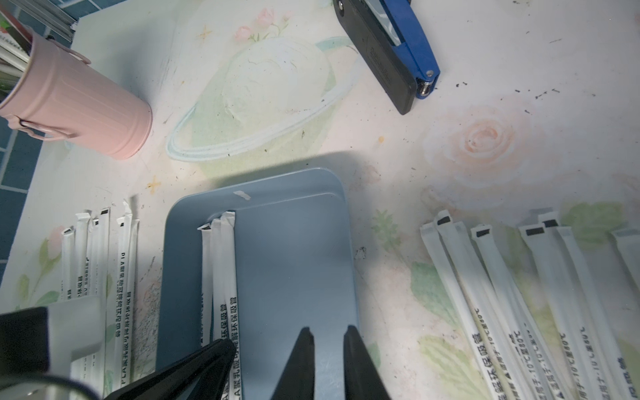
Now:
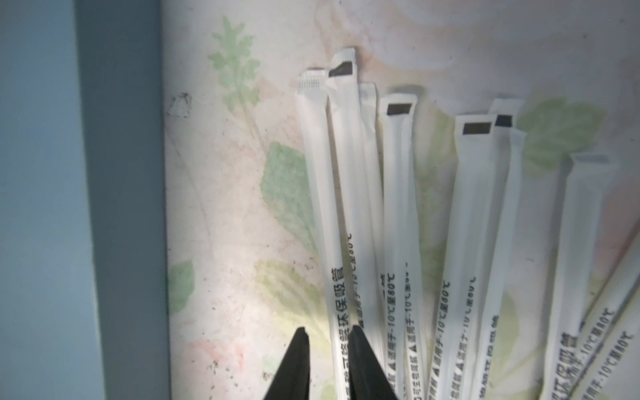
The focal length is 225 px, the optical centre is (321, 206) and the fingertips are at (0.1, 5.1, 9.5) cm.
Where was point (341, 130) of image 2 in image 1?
[453, 250]
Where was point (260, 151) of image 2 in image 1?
[406, 268]
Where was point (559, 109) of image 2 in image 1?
[586, 209]
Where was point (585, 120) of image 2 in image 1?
[609, 211]
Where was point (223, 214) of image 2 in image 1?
[391, 308]
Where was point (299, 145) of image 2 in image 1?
[428, 261]
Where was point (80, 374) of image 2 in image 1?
out of view
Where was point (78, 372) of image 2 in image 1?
out of view
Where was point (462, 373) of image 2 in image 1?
out of view
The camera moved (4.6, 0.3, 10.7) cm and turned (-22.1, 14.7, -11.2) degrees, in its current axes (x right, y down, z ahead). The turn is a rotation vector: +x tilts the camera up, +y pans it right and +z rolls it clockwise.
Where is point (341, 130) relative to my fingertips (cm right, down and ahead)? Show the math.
In image 1: (453, 250)
Lens distortion: small, but non-square pixels can throw off triangulation
Depth ≈ 10.4 cm
Right of the camera ≈ 0.9 cm
Down from the camera ≈ -3.3 cm
From the fingertips = (right, down, depth) - fingertips = (0.9, -3.3, 10.4) - (0.1, 5.1, 9.5) = (0.8, -8.4, 0.9) cm
Between the fingers? no
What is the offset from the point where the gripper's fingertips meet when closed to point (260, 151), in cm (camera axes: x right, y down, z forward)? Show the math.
In image 1: (406, 268)
Lens distortion: small
With the camera's turn undone = (406, 268) rotated by (22.1, -14.7, 11.2) degrees = (338, 187)
Shift in x = 338 - 260 = 78 px
Pixels from centre = 338 - 321 = 17 px
Depth = (focal length * move right - pixels from centre * move ahead) / shift = (225 * 4.6 - 17 * 10.7) / 78 = (1035 - 181.9) / 78 = 853.1 / 78 = 10.9 cm
Right of the camera ≈ -3.0 cm
Down from the camera ≈ -2.5 cm
From the fingertips = (right, down, depth) - fingertips = (-3.0, -2.5, 10.9) - (0.1, 5.1, 9.5) = (-3.1, -7.6, 1.4) cm
Between the fingers? no
